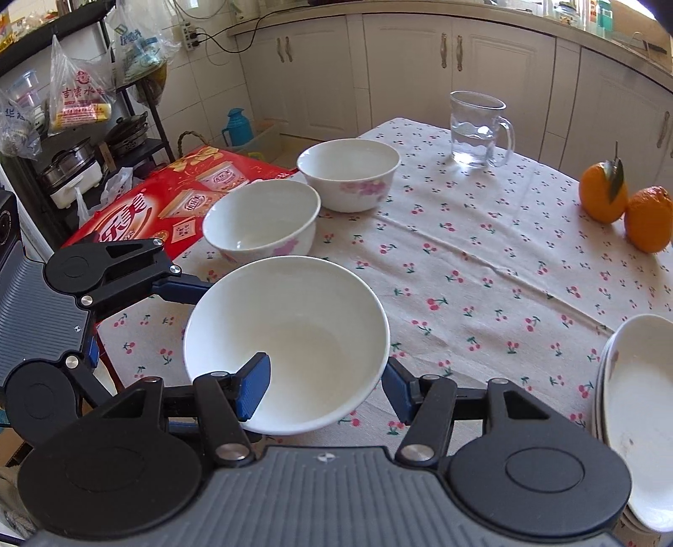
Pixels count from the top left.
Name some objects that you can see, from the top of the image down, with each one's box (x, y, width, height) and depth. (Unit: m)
1. clear plastic bag: [130, 64, 38, 42], 0.892 m
2. glass mug: [450, 91, 65, 76], 0.331 m
3. blue plastic jug: [221, 108, 33, 38], 1.441 m
4. metal cooking pot: [105, 112, 43, 35], 1.021 m
5. plastic storage bin: [225, 120, 57, 43], 1.572 m
6. red snack bag: [64, 146, 230, 113], 0.465 m
7. clear plastic bag: [75, 167, 60, 61], 0.794 m

